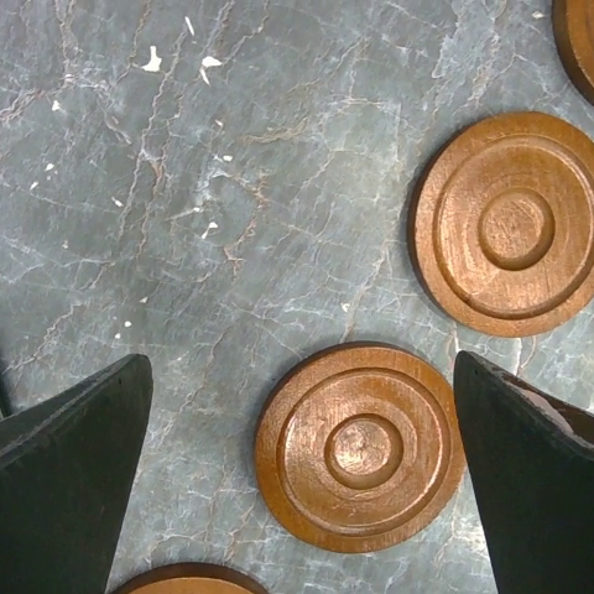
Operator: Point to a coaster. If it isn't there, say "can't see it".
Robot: (358, 447)
